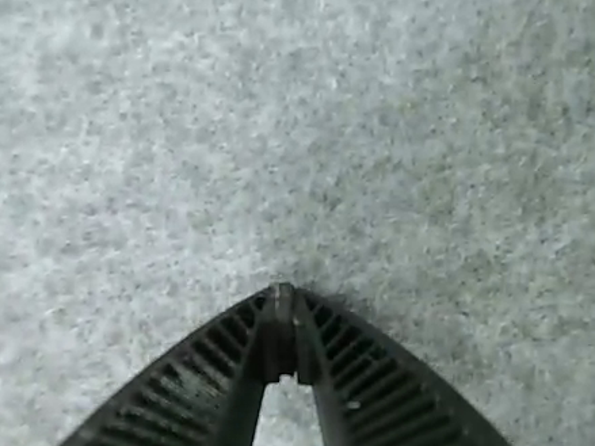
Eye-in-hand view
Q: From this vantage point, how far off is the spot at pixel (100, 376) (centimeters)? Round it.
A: About 13 centimeters
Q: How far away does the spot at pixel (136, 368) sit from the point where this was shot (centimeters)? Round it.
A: About 13 centimeters
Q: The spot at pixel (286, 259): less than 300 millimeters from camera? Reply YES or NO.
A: YES
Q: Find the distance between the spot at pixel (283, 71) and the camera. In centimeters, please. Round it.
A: About 12 centimeters
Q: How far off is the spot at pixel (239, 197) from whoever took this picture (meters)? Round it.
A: About 0.13 meters
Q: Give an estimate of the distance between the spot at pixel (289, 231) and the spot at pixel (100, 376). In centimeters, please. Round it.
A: About 5 centimeters
